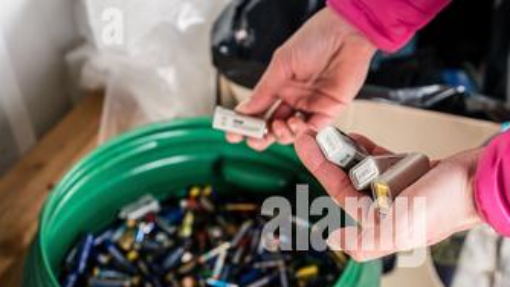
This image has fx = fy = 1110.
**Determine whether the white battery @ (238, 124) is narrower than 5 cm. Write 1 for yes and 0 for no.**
1

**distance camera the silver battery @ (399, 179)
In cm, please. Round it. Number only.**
105

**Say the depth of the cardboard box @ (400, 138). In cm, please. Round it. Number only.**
138

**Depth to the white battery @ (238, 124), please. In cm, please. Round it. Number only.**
124

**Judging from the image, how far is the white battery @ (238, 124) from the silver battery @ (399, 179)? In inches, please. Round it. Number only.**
11

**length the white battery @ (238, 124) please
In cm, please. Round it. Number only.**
6

